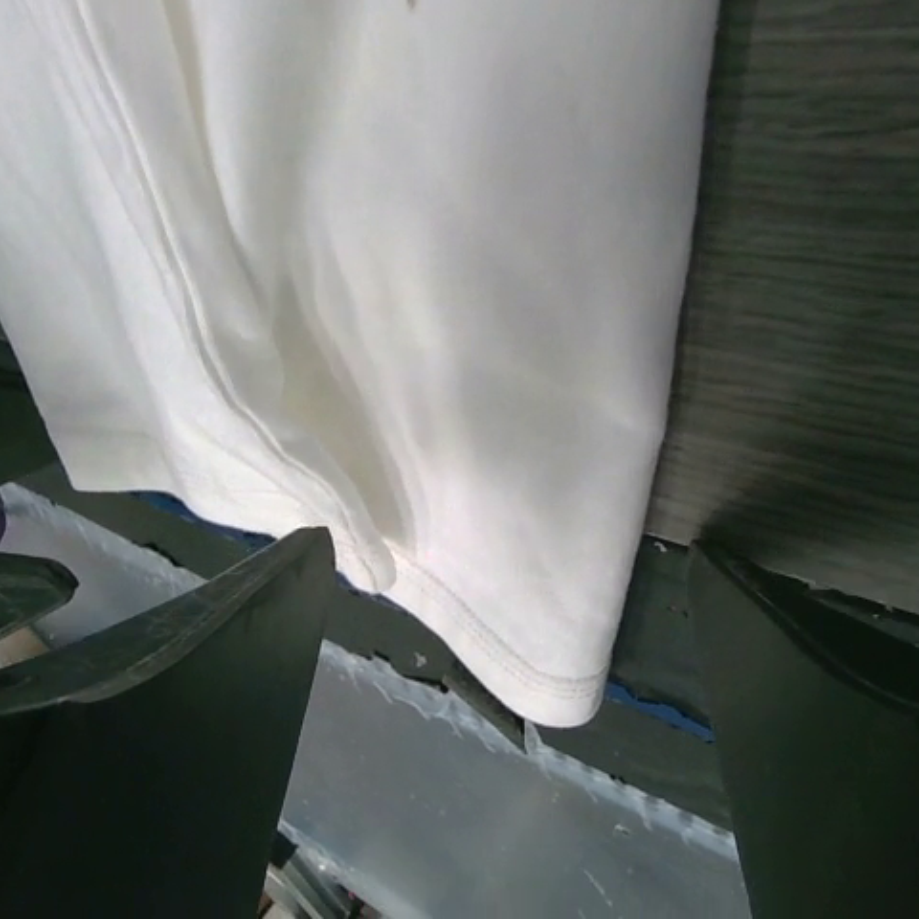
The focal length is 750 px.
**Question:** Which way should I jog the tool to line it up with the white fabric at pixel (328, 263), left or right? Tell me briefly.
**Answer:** I'd say left.

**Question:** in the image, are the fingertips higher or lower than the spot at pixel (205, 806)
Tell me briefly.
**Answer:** In the image, the fingertips appear higher than the spot at pixel (205, 806).

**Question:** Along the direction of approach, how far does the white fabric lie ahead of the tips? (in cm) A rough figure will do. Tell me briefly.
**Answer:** 4 centimeters forward.

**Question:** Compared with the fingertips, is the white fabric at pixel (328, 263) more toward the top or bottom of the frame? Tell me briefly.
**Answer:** The white fabric at pixel (328, 263) is nearer the top of the frame than the fingertips.

